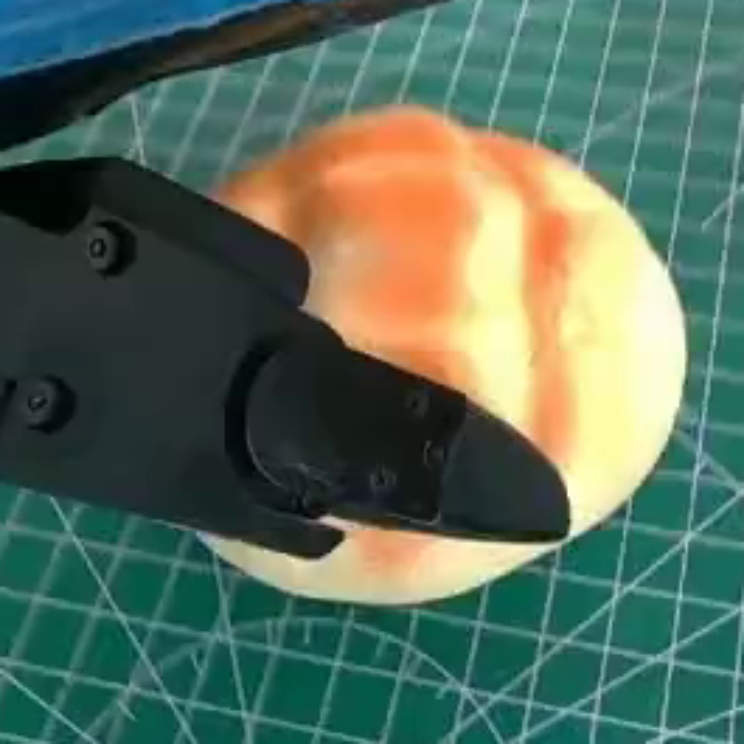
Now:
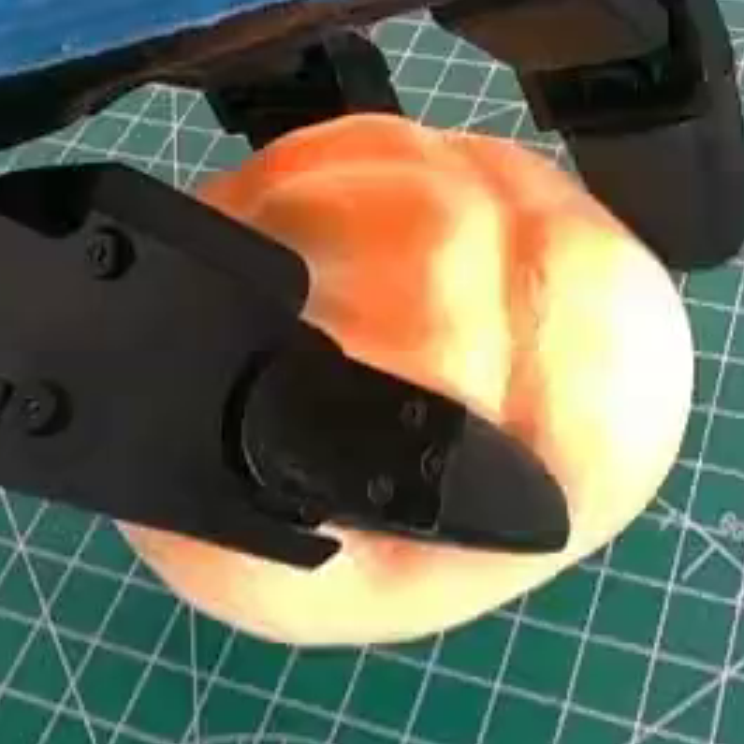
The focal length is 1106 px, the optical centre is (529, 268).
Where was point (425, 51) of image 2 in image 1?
out of view
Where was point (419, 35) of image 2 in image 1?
out of view
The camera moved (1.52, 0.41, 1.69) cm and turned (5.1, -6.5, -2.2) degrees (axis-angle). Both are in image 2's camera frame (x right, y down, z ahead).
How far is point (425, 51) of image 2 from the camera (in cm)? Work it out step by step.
In image 1: out of view, so can't triangulate
Depth by eye: about 22.6 cm
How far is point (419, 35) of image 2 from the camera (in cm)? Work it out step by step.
In image 1: out of view, so can't triangulate
Depth by eye: about 23.0 cm
